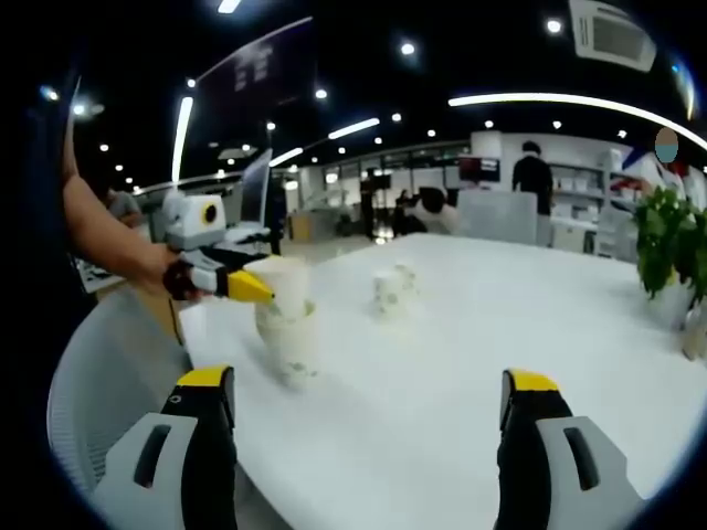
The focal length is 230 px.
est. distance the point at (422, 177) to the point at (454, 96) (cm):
248.1
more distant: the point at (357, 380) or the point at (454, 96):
point at (454, 96)
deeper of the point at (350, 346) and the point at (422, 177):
point at (422, 177)
